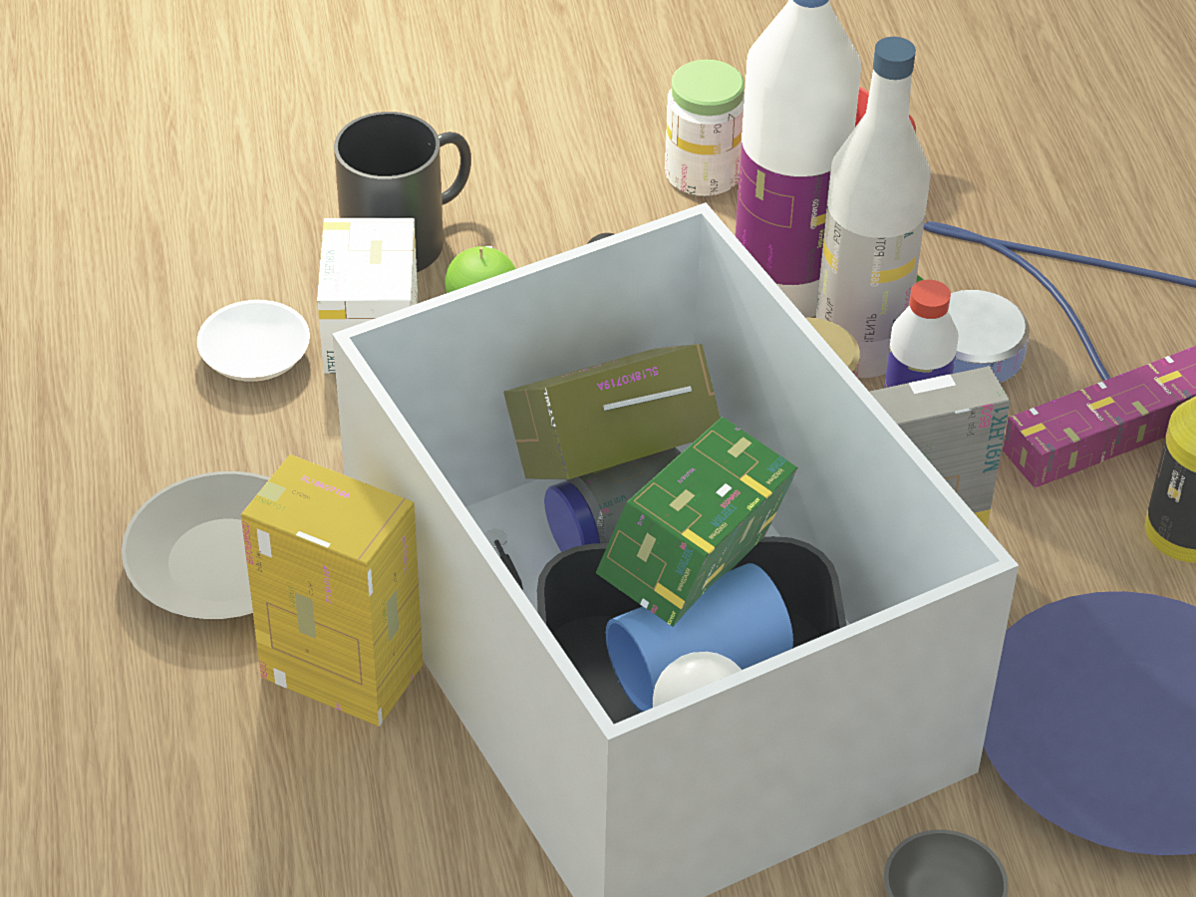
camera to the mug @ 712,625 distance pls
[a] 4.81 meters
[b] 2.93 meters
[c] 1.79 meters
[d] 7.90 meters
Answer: [c]
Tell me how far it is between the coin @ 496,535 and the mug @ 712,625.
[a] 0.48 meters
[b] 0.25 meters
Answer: [b]
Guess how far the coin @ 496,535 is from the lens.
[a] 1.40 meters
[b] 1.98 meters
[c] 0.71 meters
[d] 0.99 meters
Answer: [b]
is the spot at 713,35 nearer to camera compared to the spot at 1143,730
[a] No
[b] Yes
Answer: [a]
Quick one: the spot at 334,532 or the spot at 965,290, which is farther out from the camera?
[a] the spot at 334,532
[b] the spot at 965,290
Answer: [b]
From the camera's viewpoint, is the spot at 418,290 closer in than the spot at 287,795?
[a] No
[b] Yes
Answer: [a]
